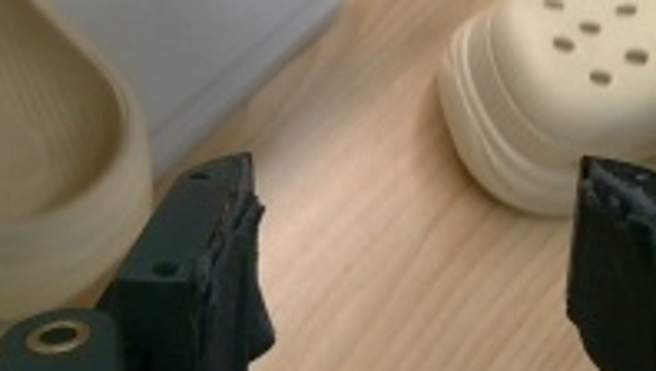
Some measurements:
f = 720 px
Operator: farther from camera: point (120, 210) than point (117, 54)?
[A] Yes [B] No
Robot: B
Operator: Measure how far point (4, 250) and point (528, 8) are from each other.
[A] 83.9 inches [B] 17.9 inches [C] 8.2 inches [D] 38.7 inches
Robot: C
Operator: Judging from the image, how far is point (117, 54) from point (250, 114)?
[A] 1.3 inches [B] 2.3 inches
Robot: B
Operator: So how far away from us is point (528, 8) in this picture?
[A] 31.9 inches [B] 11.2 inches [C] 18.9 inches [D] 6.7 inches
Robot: B
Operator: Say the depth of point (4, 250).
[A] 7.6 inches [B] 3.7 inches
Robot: A
